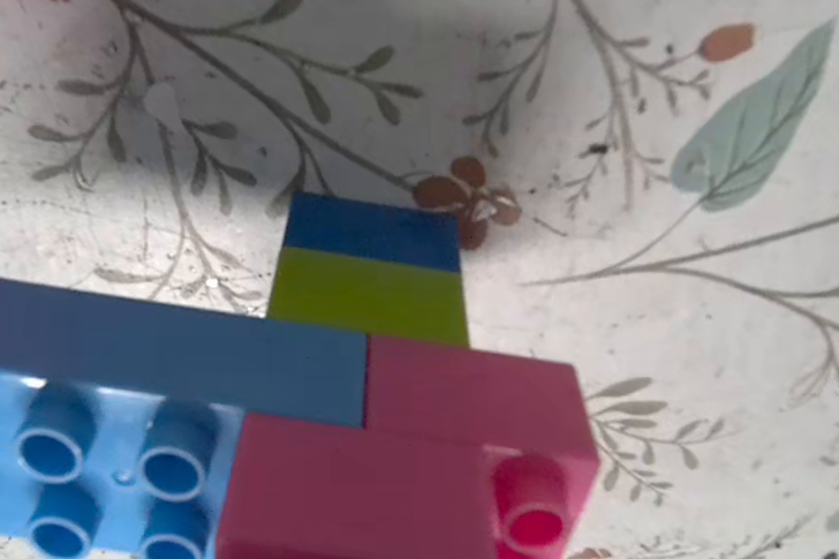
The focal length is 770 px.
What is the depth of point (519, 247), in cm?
15.0
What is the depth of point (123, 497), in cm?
11.1
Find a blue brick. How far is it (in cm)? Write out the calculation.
Position in the image: (66, 402)
Edges: (96, 548), (134, 299)
Apparent span = √((134 - 96)² + (548 - 299)²) = 252 px
Actual span ≈ 3.5 cm
Depth = focal length · actual span / apparent span = 770 · 3.5 / 252 = 10.7 cm
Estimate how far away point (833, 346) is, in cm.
15.9
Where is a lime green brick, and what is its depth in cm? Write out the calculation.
Position in the image: (342, 292)
Edges: (275, 281), (465, 311)
Apparent span = √((465 - 275)² + (311 - 281)²) = 192 px
Actual span ≈ 3.1 cm
Depth = focal length · actual span / apparent span = 770 · 3.1 / 192 = 12.4 cm
